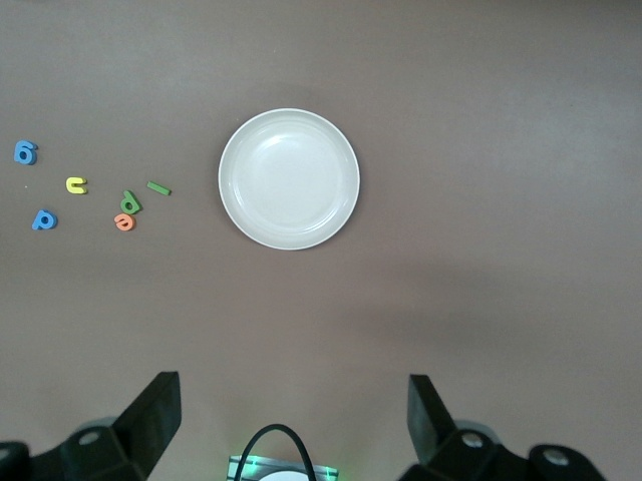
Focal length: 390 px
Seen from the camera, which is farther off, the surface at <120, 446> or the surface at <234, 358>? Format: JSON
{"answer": "surface at <234, 358>"}
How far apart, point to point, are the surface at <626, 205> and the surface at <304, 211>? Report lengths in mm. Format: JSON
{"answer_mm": 494}
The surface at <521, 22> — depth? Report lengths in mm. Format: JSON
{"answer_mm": 530}
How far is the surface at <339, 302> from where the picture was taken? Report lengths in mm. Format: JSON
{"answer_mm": 616}
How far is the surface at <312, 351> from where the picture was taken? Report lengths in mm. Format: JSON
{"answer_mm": 634}
